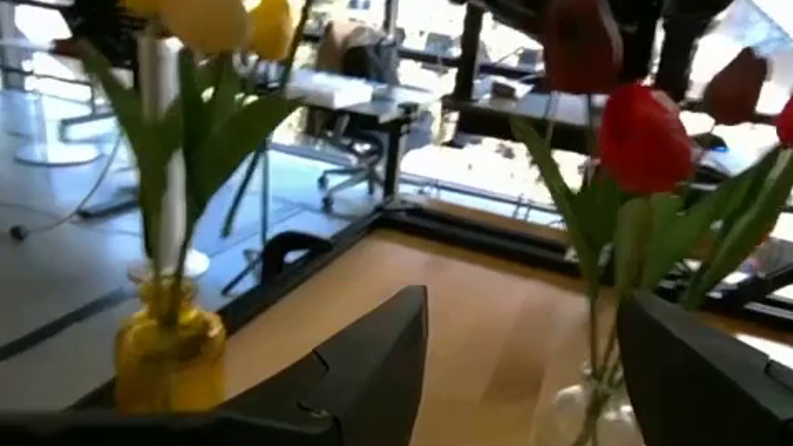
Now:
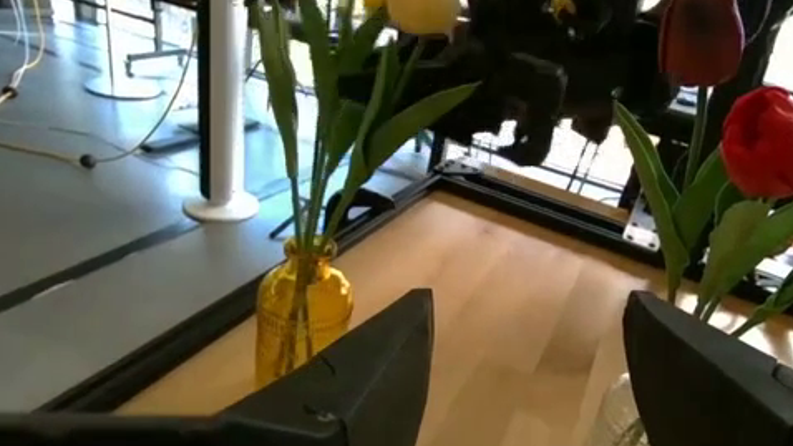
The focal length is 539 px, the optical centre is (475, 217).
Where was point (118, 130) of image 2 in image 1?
[53, 197]
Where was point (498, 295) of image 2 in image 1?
[443, 327]
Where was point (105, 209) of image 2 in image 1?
[40, 282]
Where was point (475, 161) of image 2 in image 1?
[421, 197]
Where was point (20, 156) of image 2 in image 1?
out of view
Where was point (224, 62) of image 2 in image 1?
hidden
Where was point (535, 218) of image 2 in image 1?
[479, 246]
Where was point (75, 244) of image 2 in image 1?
[7, 322]
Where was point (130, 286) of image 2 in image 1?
[70, 360]
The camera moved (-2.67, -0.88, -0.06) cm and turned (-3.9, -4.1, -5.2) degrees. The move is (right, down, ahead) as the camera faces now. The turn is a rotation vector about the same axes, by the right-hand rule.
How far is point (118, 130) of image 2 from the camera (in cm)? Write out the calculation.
Same point in image 1: (53, 197)
Lens distortion: small
Without the rotation = (53, 197) rotated by (3.9, 4.1, 5.2) degrees = (114, 127)
Disparity in x = 114 - 118 = -4 px, too small to triangulate
Depth by eye ~ 283.9 cm
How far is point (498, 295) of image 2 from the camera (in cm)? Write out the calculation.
Same point in image 1: (443, 327)
Lens distortion: small
Without the rotation = (443, 327) rotated by (3.9, 4.1, 5.2) degrees = (474, 288)
Disparity in x = 474 - 498 = -24 px
Pixels from centre = 474 - 475 = -1 px
Depth = (focal length * move right - pixels from centre * move ahead) / disparity = (539 * (-2.67) - (-1) * (-0.06)) / (-24) = (-1439.13 - 0.06) / (-24) = -1439.19 / (-24) = 60.0 cm
